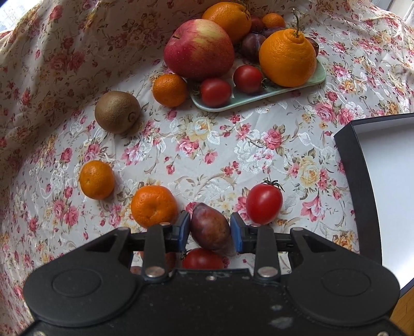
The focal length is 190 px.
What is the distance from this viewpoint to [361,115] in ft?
0.64

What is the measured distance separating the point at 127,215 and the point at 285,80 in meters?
0.23

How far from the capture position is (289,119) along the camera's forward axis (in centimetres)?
20.2

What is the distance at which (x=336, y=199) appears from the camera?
0.572 ft

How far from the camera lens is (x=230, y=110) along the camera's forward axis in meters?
0.21

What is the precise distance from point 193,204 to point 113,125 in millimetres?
124

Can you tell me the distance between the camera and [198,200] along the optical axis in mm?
189

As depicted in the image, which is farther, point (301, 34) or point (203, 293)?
point (301, 34)

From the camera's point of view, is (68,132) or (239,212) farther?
(68,132)

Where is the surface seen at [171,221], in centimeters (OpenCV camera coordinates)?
(-3.8, 4.7, 16.8)

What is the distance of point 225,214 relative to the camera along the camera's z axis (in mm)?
183

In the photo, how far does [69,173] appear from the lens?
0.694 feet

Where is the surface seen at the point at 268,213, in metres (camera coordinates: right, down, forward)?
(0.047, 0.038, 0.156)

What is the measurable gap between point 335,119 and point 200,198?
187mm

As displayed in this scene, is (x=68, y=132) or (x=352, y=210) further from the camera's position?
(x=68, y=132)

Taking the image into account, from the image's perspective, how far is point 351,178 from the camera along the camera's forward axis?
6.60 inches

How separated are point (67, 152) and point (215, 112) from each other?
0.22 m
